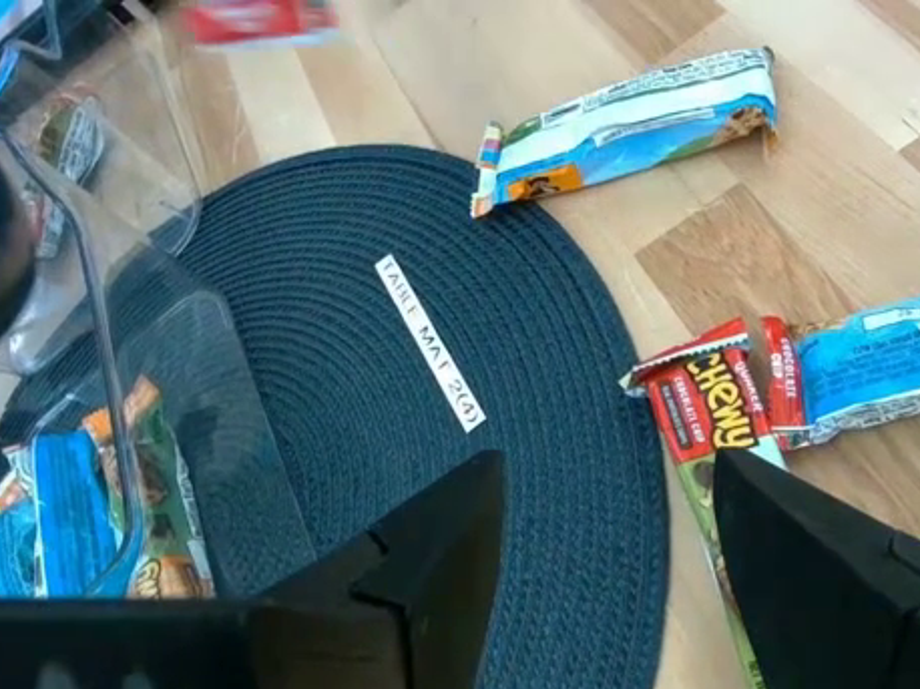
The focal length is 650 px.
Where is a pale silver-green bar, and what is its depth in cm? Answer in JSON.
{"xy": [627, 123], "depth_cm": 24.2}
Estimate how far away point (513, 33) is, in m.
0.32
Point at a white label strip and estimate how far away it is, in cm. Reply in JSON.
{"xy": [428, 344], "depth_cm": 26.3}
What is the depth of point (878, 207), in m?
0.21
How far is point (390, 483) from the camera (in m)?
0.25
